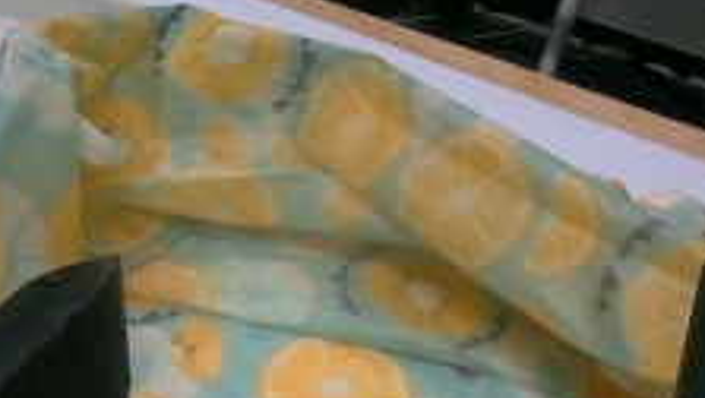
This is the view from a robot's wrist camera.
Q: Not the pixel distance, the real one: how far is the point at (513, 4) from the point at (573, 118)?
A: 180.8 cm.
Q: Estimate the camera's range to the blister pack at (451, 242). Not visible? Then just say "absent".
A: absent
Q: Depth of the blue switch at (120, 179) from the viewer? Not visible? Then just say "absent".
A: absent
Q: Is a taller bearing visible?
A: Nope.
